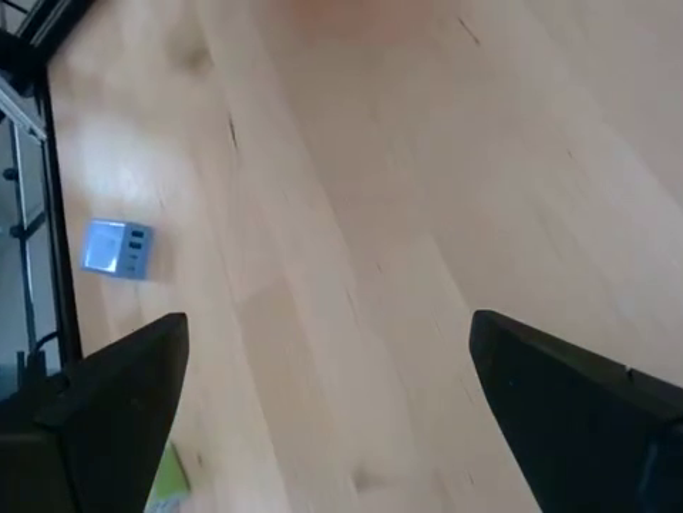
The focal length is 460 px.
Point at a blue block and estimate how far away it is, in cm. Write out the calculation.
Pixel: (117, 240)
Endpoints: (113, 275), (122, 222)
Span in the image = √((122 − 113)² + (275 − 222)²) = 54 px
True span ≈ 4.3 cm
Distance = focal length × true span ÷ span in the image = 460 × 4.3 ÷ 54 = 36.6 cm
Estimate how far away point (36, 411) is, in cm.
6.2
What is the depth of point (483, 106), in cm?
23.9
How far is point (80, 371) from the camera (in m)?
0.075
